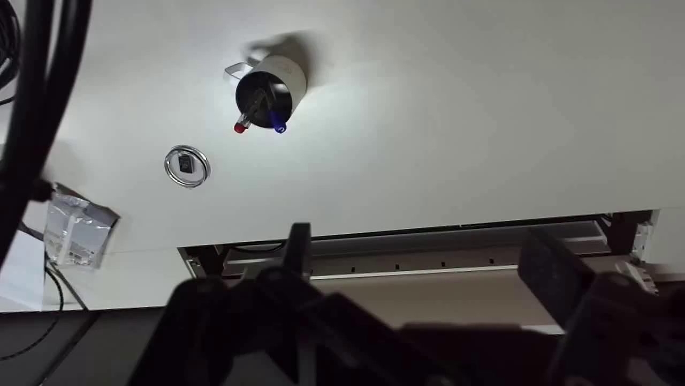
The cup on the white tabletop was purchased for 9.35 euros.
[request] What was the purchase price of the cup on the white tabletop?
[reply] 9.35 euros
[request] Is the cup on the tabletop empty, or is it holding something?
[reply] The cup is holding some items, including pens.
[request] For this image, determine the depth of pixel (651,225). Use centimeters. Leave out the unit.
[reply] 72.7
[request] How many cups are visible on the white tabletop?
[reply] One cup
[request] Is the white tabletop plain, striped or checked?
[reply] Plain
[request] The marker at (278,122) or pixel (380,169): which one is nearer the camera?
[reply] marker at (278,122)
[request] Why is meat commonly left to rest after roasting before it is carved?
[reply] Resting helps the meat retain its juices when it is carved.
